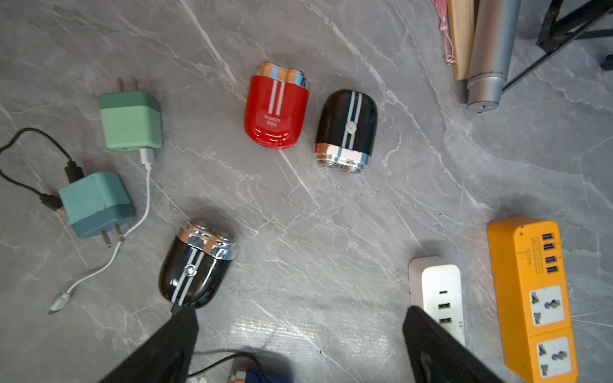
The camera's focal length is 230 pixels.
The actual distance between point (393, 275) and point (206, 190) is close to 21.5 cm.
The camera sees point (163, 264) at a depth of 20.2 cm.
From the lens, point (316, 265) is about 24.0 cm away.
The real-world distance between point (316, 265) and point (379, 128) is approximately 15.3 cm.
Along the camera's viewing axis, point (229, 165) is 23.2 cm out.
